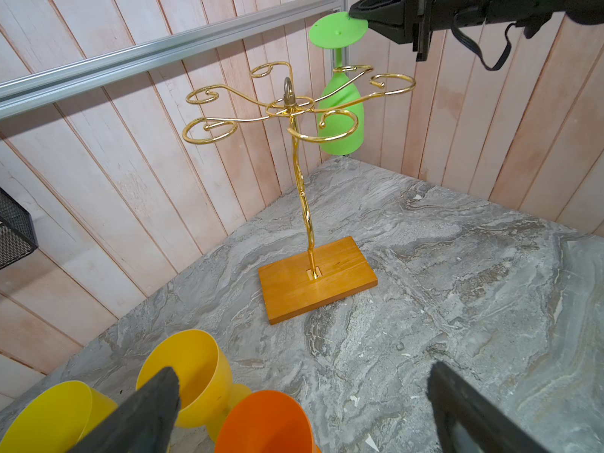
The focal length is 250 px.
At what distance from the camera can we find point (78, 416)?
0.289 meters

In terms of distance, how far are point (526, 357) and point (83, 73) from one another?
0.735 metres

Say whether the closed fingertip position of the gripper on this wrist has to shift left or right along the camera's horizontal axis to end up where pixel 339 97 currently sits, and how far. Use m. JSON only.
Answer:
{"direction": "right", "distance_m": 0.054}

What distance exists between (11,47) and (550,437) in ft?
2.693

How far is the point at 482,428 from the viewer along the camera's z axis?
0.064 meters

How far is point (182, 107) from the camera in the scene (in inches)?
19.82

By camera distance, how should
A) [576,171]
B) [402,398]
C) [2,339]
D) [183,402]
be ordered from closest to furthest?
[183,402] < [402,398] < [2,339] < [576,171]

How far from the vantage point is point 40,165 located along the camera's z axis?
38.7 cm

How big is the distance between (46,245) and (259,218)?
40.7 cm

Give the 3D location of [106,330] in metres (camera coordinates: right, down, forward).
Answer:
(-0.392, 0.196, 0.504)

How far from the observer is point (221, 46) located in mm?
517

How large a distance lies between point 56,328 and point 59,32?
1.500ft

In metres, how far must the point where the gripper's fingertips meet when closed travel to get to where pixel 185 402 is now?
0.302

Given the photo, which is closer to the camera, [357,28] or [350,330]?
[357,28]

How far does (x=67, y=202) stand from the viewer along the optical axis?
42.2cm

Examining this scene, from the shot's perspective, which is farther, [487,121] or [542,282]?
[487,121]

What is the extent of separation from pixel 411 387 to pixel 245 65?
0.647m

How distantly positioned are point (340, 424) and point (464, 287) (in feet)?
1.002

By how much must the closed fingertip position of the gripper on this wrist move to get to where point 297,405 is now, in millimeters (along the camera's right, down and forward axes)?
(-4, 97, 131)

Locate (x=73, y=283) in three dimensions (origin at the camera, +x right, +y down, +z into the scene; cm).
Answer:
(-42.0, 9.8, 46.3)

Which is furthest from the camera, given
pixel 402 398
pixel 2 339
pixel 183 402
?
pixel 2 339

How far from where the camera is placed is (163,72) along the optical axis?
462 mm

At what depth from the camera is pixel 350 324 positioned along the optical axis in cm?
43.8

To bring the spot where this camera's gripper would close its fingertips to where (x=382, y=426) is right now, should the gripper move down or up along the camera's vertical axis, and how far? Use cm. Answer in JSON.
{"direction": "down", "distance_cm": 19.8}

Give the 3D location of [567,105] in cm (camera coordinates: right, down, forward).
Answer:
(50.3, -21.4, 48.6)

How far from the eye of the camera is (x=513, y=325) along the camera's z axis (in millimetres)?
398

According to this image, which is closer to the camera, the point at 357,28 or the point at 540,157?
the point at 357,28
